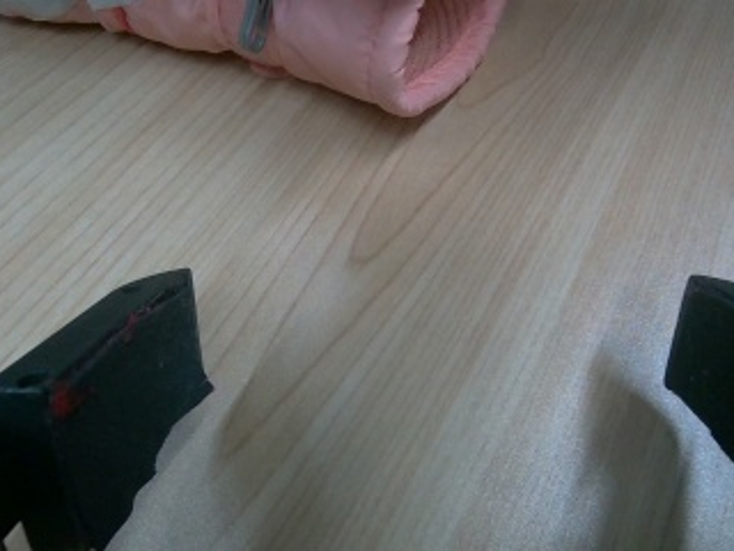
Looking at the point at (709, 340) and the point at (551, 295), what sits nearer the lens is the point at (709, 340).
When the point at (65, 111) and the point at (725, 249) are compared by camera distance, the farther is the point at (65, 111).
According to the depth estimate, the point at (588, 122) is 136 millimeters from the camera.
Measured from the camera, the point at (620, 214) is 120 millimeters away.
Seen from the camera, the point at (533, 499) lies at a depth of 91 millimeters.
